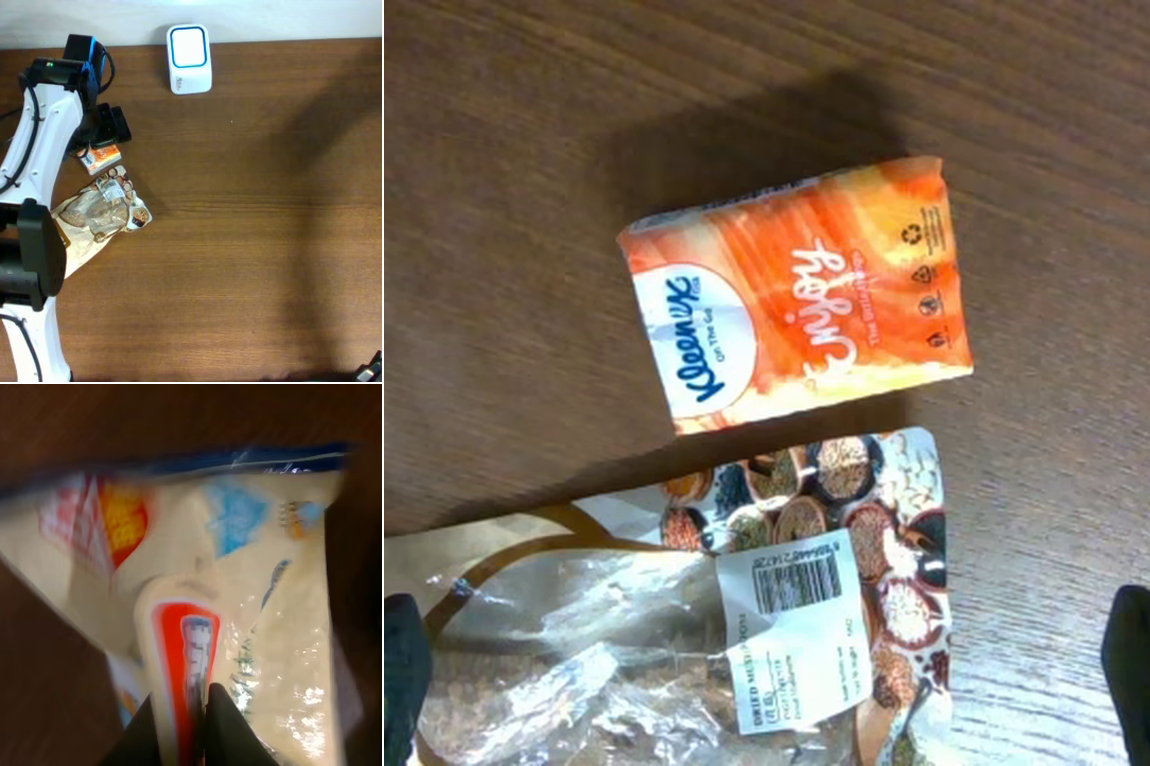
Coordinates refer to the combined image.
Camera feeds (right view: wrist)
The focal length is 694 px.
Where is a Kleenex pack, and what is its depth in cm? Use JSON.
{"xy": [802, 299], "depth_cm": 15.8}
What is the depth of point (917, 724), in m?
0.199
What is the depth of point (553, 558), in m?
0.201
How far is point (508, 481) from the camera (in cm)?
20.5
